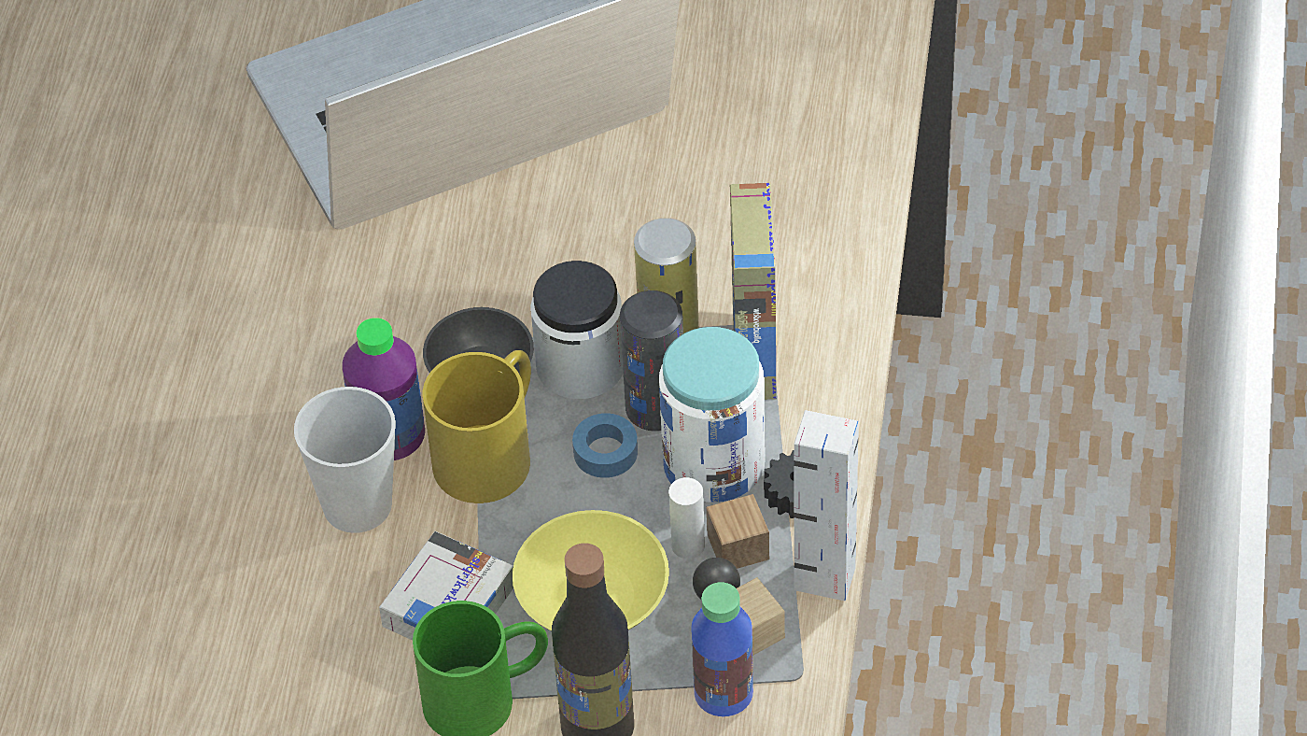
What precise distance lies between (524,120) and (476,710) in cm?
61.8

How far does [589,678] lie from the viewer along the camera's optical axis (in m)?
2.77

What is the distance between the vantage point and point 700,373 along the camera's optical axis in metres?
2.92

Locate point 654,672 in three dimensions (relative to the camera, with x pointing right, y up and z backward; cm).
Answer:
(0.1, -25.0, -290.5)

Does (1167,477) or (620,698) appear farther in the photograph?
(1167,477)

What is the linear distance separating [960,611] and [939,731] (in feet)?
0.52

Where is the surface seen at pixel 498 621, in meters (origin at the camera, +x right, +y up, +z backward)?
(-0.124, -0.203, -2.828)

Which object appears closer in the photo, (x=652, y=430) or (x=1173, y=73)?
(x=652, y=430)

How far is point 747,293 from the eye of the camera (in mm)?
2967

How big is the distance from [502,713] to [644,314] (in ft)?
1.18

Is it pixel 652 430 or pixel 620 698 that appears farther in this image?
pixel 652 430

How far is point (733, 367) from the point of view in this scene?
2.92 metres

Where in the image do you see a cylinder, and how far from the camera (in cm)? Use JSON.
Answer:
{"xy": [686, 517], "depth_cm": 293.1}

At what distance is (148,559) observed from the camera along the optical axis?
2997mm

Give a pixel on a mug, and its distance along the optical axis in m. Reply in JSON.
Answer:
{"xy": [478, 425], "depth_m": 3.068}

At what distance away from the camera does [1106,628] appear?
384.5 cm

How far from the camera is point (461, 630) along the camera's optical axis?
9.417ft

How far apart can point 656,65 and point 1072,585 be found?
3.119 ft

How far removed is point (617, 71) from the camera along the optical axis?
126.06 inches
